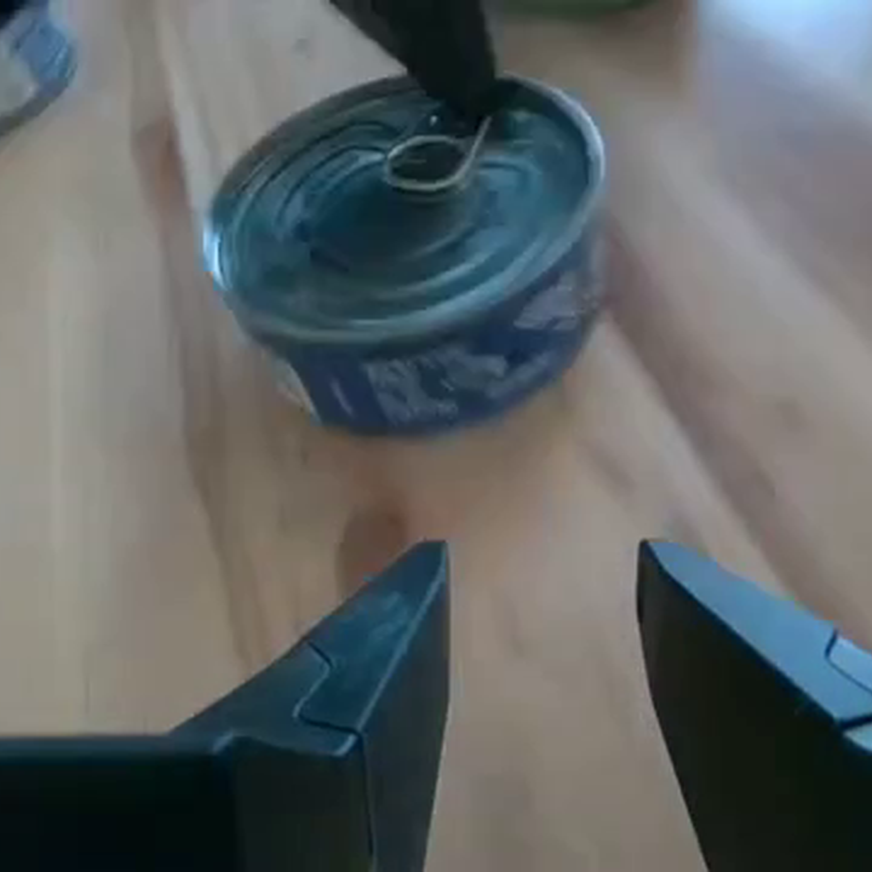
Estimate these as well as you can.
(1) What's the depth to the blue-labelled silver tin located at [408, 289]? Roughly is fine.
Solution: 147 millimetres.
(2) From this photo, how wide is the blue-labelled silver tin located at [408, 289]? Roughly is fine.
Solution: 78 millimetres.
